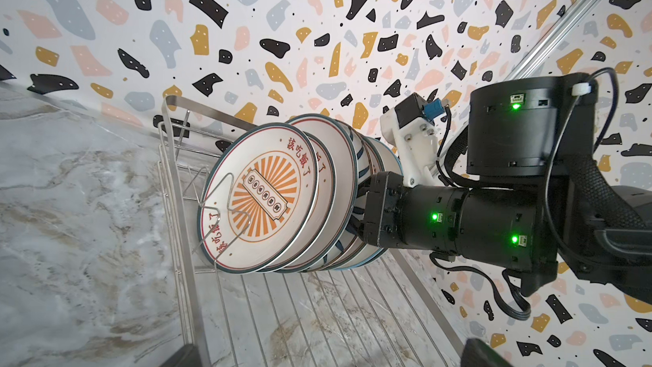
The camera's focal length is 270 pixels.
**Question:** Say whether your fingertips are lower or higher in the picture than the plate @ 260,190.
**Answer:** Lower.

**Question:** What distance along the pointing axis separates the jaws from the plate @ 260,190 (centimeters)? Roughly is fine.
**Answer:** Approximately 24 cm.

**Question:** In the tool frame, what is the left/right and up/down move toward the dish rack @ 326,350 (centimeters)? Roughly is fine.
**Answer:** Left: 1 cm, then down: 23 cm.

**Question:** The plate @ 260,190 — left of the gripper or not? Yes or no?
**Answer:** Yes.

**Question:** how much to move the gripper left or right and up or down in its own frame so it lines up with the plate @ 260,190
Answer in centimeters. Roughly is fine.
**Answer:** Left: 9 cm, then down: 5 cm.

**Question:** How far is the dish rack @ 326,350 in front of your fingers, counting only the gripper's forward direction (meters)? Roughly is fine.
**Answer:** Approximately 0.17 m.

